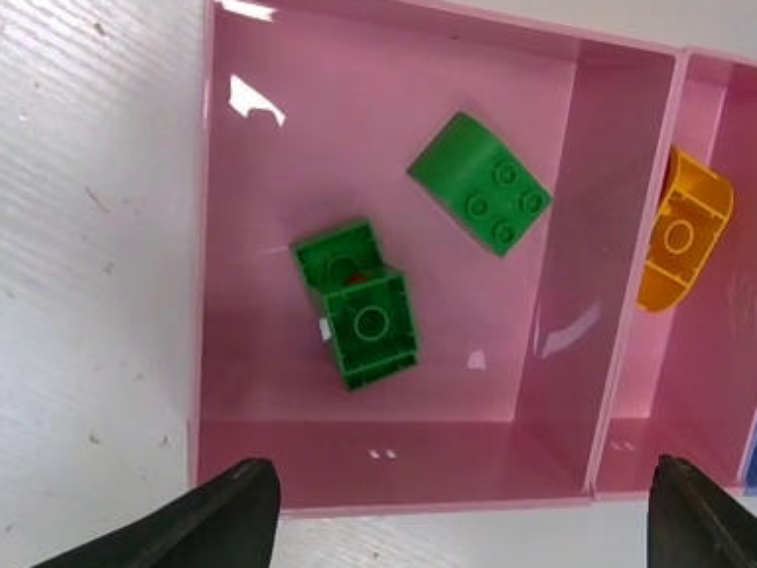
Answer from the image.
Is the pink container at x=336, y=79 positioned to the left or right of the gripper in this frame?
left

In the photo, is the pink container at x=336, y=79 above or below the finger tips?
Above.

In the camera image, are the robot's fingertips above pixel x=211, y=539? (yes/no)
Yes.

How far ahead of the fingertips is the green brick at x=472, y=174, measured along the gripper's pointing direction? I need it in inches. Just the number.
6.6

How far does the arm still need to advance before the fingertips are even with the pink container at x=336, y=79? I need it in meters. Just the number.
0.186

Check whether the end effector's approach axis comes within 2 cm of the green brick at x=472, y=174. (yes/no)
No.

